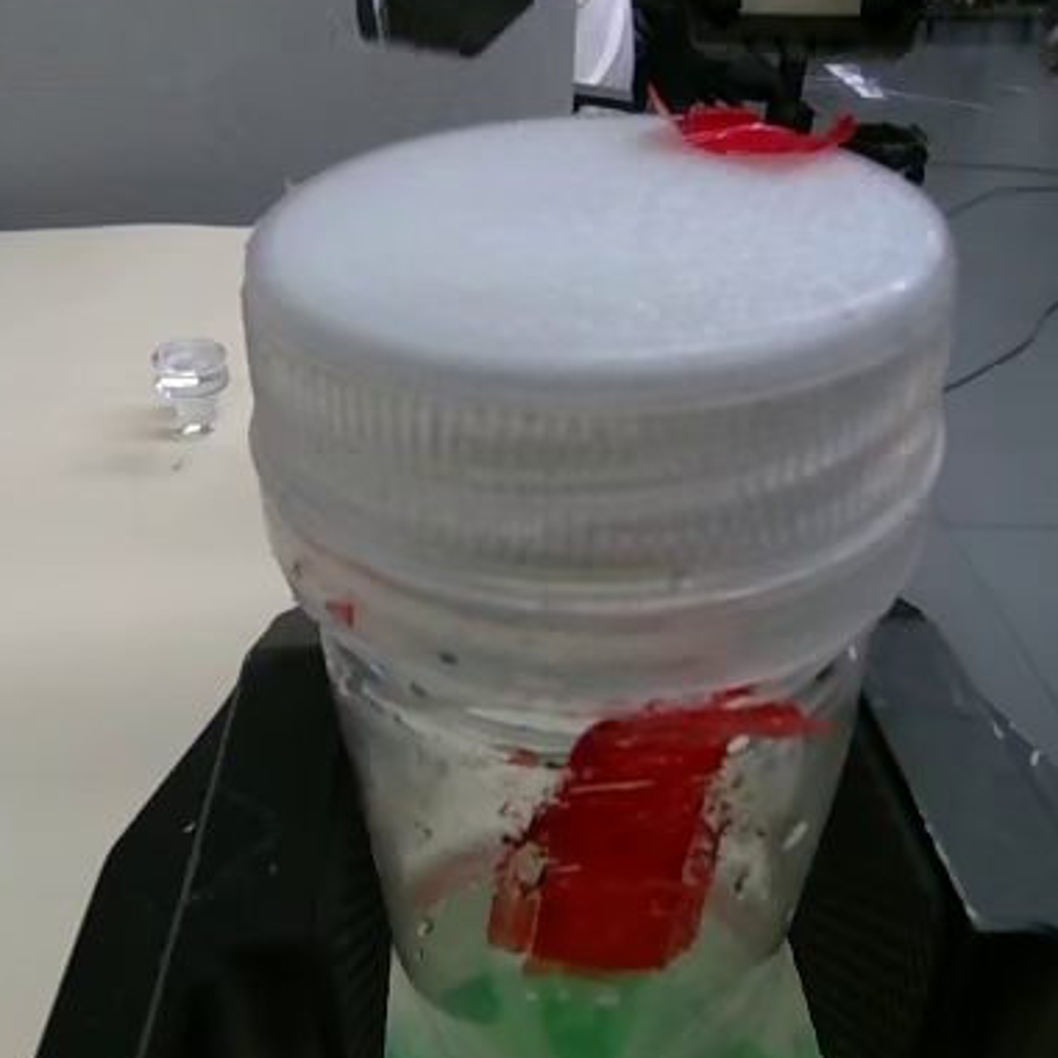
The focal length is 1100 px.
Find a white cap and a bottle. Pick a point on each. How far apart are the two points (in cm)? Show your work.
White cap: at (686, 458), depth ≈ 5.2 cm
Bottle: at (574, 541), depth ≈ 5.3 cm
Offset in the image plane ≈ 0.7 cm
Depth offset = 5.3 − 5.2 = 0.1 cm
Distance = √(offset in the image plane² + depth offset²) = √(0.7² + 0.1²) = 0.7 cm
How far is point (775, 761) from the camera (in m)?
0.061
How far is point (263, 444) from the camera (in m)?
0.062
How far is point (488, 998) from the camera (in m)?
0.071
